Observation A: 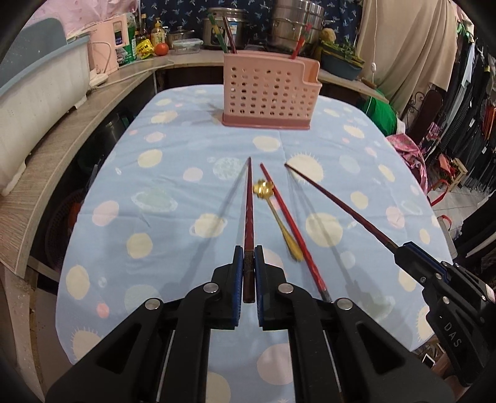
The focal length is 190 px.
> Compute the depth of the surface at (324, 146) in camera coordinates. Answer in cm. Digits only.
34.4
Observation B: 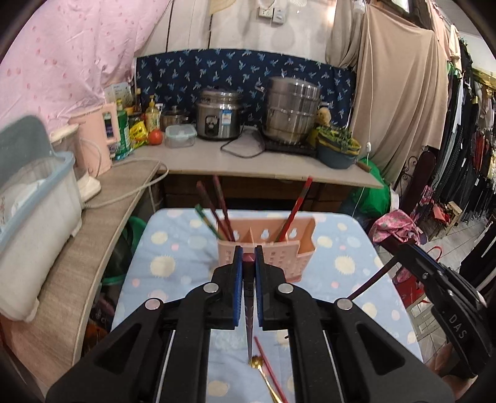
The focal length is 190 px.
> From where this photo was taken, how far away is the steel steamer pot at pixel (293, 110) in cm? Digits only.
79.5
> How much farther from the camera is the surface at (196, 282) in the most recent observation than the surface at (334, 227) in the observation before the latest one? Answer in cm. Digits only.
13.8
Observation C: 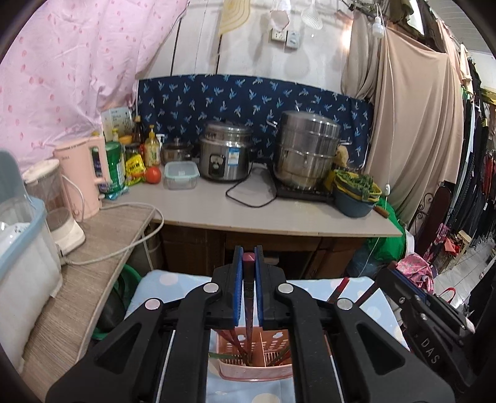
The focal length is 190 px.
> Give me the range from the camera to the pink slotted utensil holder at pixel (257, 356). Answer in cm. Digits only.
21.1
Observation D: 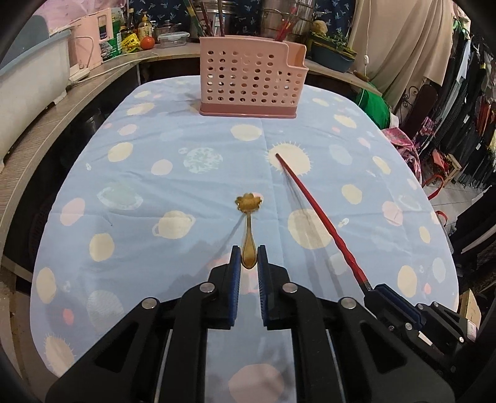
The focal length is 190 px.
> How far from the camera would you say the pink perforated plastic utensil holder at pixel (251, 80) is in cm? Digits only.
27.1
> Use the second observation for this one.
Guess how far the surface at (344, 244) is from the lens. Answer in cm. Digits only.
50.6
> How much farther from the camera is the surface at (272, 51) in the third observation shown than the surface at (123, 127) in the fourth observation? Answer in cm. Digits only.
61.2
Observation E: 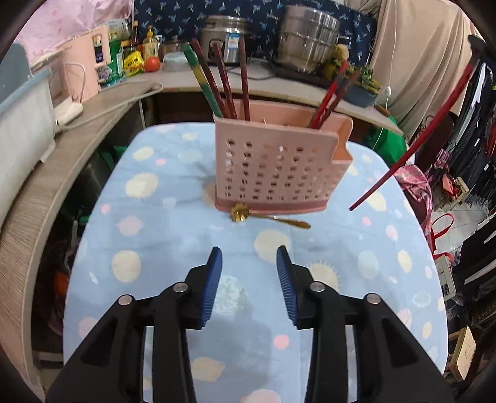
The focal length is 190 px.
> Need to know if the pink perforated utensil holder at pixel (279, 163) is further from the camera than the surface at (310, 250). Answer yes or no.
No.
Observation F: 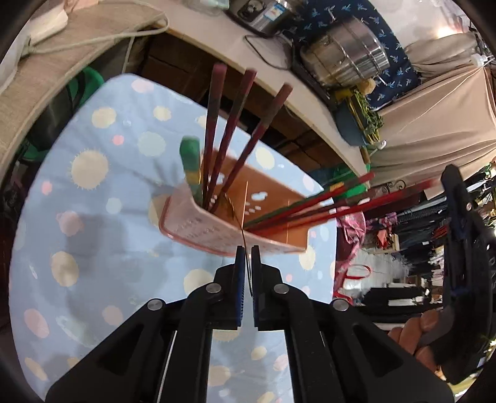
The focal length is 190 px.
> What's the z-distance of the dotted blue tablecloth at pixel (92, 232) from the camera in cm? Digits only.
18.7
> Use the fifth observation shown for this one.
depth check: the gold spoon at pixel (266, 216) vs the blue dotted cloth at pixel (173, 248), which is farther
gold spoon
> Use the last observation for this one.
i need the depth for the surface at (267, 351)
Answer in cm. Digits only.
28.6
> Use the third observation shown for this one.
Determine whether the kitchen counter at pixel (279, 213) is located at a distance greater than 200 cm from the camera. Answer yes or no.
No.
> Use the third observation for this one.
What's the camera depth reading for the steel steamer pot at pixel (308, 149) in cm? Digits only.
72.1
